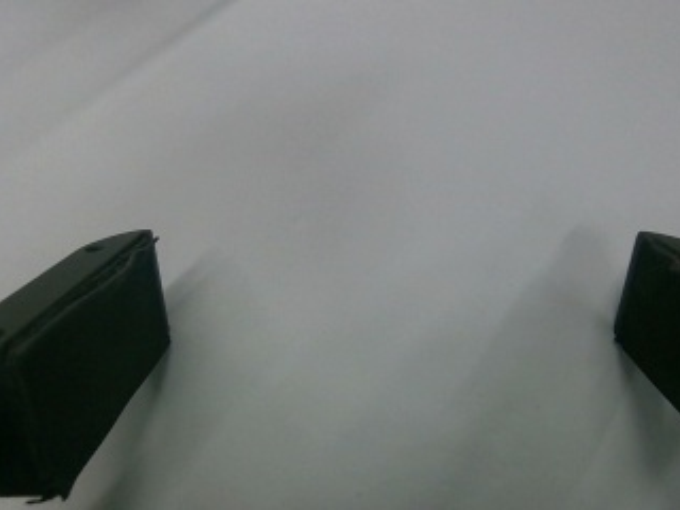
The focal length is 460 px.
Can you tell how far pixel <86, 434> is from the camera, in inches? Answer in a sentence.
Pixel <86, 434> lies at roughly 2.6 in from the camera.

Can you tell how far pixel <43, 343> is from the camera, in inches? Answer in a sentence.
Pixel <43, 343> lies at roughly 2.3 in from the camera.

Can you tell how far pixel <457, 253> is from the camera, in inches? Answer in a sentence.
Pixel <457, 253> lies at roughly 4.1 in from the camera.

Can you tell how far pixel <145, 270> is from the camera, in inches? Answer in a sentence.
Pixel <145, 270> lies at roughly 3.1 in from the camera.

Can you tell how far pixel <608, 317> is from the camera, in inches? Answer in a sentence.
Pixel <608, 317> lies at roughly 3.8 in from the camera.

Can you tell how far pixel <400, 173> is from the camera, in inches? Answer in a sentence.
Pixel <400, 173> lies at roughly 4.4 in from the camera.

